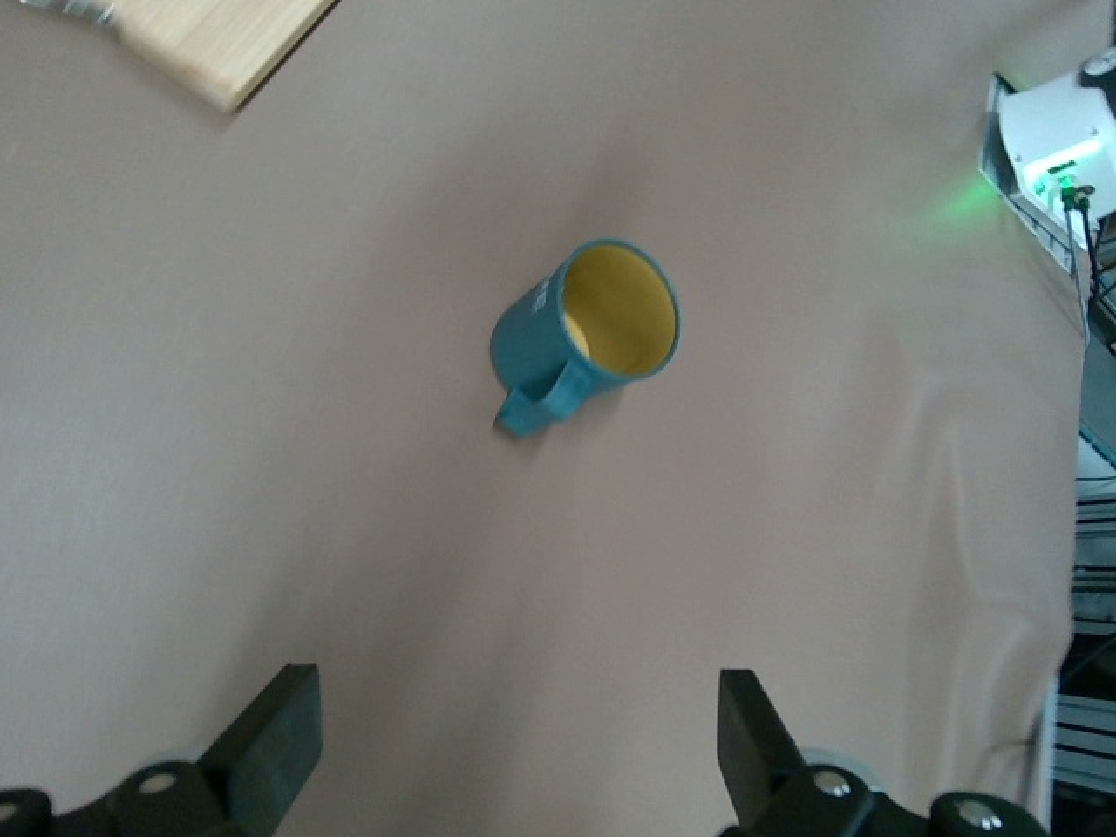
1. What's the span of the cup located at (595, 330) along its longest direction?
4.7 in
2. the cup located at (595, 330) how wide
2.6 in
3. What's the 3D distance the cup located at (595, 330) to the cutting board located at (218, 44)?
10.5 in
